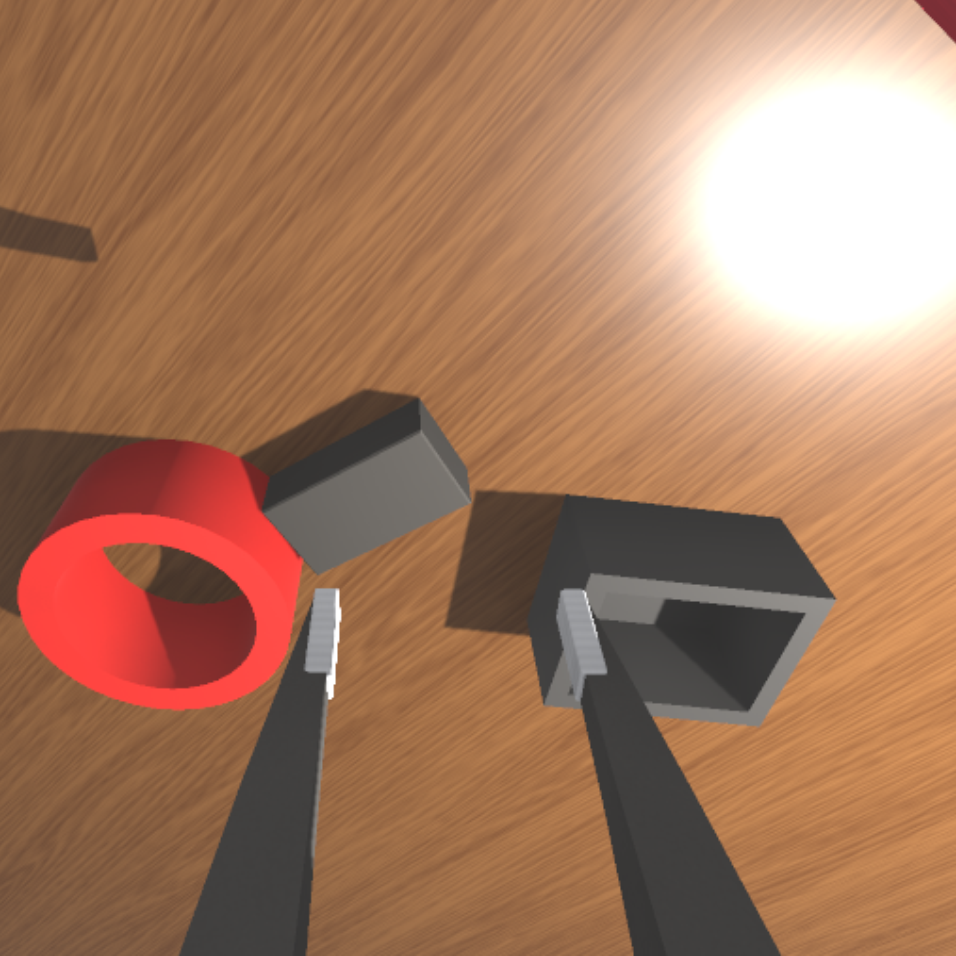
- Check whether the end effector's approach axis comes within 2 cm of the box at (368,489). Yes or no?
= no
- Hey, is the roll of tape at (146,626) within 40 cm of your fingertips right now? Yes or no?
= yes
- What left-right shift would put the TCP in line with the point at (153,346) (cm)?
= 10.0 left
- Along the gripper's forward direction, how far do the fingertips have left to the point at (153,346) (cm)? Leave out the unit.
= 13.5
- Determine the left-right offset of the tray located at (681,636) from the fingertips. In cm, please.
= 11.8 right
